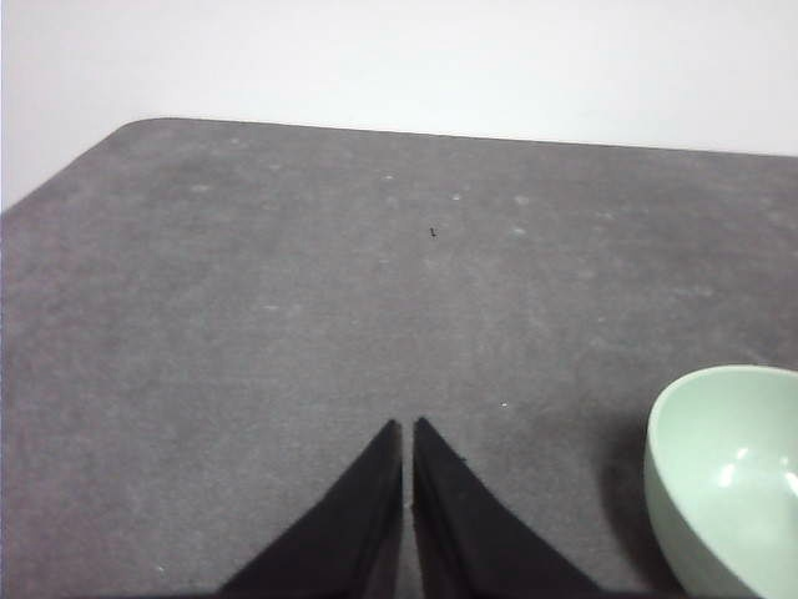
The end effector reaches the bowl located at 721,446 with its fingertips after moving 14.3 centimeters to the right, 8.4 centimeters down and 11.8 centimeters forward.
